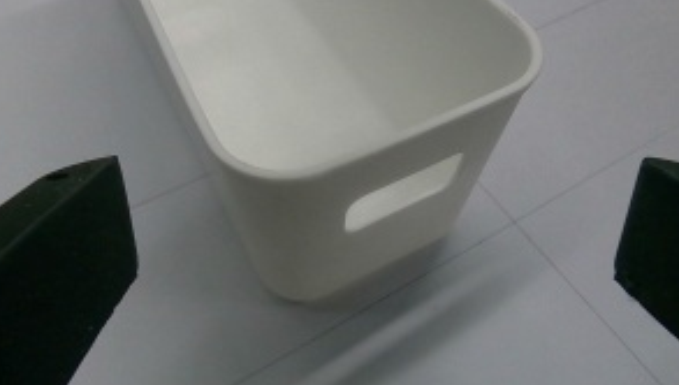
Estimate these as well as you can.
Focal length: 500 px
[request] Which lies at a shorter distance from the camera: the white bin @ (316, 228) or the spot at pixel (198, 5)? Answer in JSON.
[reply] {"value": "white bin @ (316, 228)"}
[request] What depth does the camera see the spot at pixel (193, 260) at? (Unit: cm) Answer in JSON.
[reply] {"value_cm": 20.9}
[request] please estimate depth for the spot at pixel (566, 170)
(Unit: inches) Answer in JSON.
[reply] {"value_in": 9.3}
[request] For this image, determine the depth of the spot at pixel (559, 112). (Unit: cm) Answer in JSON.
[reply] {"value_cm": 25.8}
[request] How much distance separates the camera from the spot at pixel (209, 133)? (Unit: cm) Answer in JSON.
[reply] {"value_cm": 12.3}
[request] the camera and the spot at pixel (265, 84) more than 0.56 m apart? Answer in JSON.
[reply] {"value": false}
